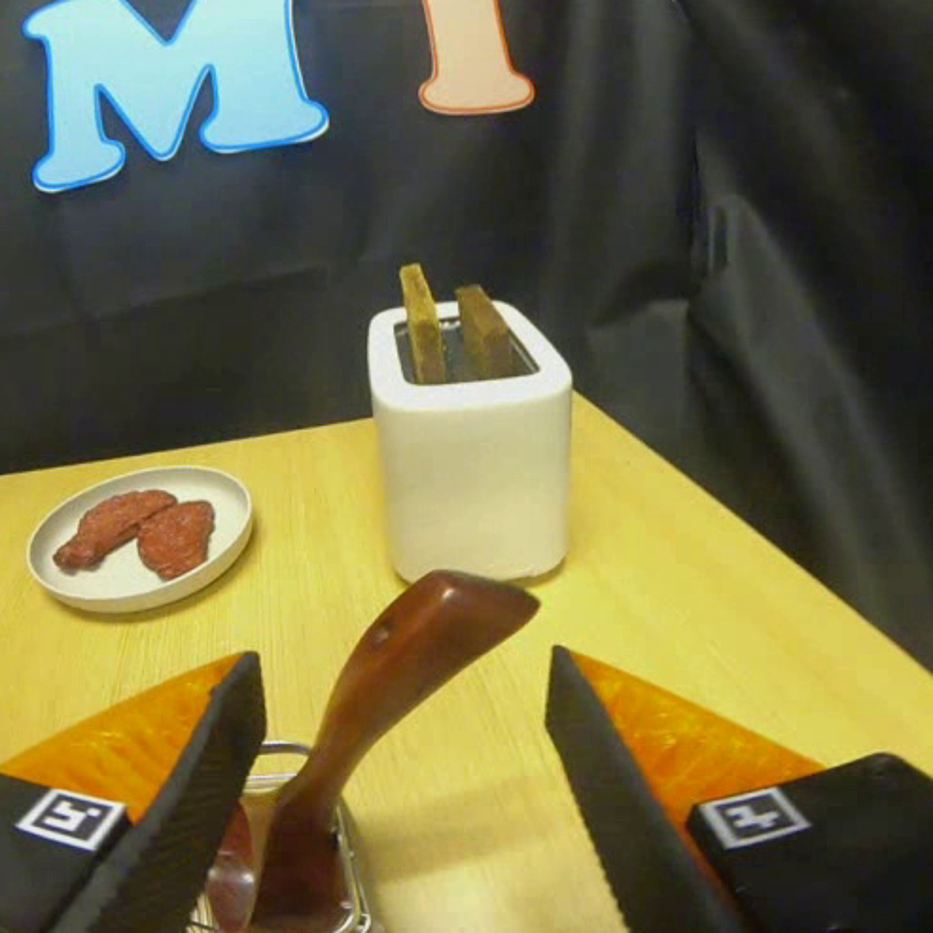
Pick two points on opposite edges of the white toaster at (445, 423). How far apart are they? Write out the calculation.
Actual size ≈ 10.7 cm
Opposite edges: (375, 422), (570, 426)
Size in pixels = √((570 − 375)² + (426 − 422)²) = 195 px
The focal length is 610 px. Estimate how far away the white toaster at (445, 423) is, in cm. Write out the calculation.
Distance = focal length × actual size ÷ size in pixels = 610 × 10.7 ÷ 195 = 33.5 cm
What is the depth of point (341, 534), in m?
0.45
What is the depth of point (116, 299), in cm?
65.0
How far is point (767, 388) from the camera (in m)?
0.67
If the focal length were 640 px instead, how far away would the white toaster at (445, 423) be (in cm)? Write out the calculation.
Distance = focal length × actual size ÷ size in pixels = 640 × 10.7 ÷ 195 = 35.1 cm
